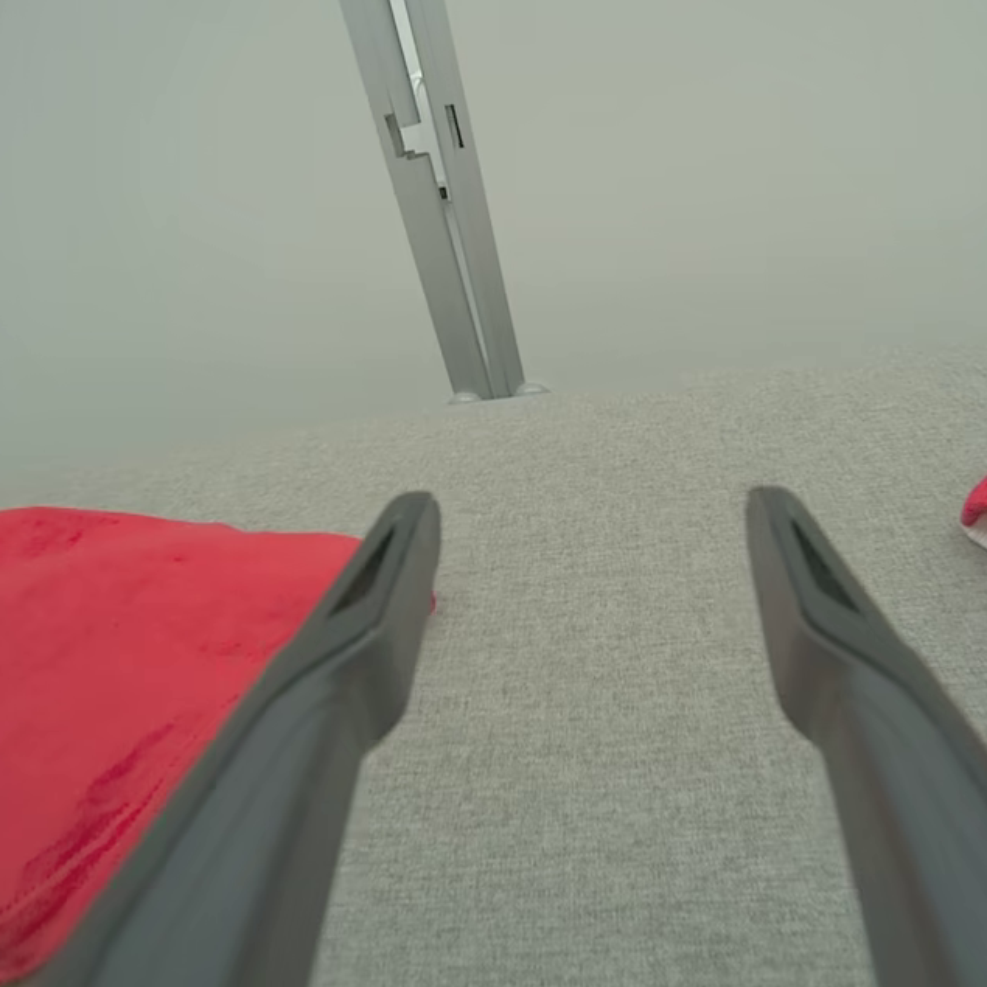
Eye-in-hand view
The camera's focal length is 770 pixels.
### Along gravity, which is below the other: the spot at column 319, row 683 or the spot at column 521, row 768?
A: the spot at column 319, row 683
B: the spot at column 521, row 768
B

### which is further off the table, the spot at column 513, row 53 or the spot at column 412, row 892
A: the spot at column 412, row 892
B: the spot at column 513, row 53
B

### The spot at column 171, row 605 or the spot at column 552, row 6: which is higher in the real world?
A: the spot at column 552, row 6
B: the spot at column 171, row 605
A

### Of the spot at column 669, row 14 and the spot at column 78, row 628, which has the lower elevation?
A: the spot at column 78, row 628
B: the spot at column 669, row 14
A

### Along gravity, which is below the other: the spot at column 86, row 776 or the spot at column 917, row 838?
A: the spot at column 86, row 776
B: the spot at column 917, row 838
A

